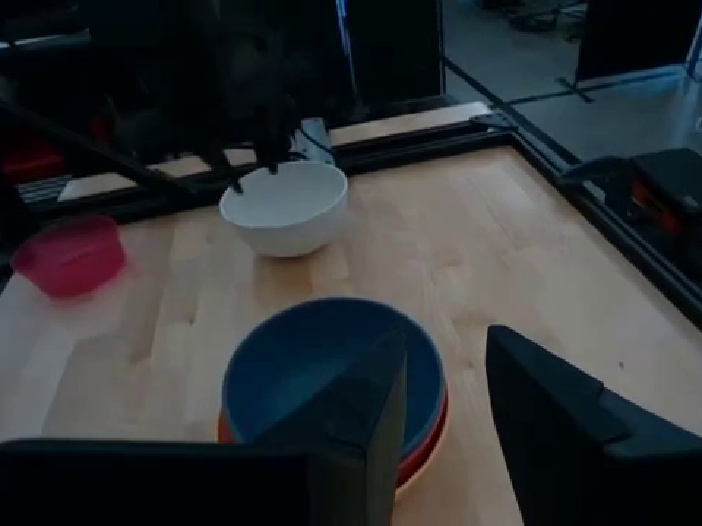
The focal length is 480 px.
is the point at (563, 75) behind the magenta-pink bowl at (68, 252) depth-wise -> yes
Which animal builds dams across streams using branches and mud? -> The beaver
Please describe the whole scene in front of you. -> A light wooden tabletop with a black frame along its edges holds a stack of bowls with a blue one on top, a white bowl farther back and a pinkish-red bowl off to the left. My dark gripper fingers are in the foreground, close to the stack. The room is dimly lit, with dark equipment behind the table and a grey floor beyond it.
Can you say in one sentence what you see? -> I see several bowls on a light wooden table, with my dark gripper fingers reaching in over a blue one.
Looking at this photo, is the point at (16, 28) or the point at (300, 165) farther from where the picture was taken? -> the point at (16, 28)
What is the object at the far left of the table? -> A pinkish-red bowl
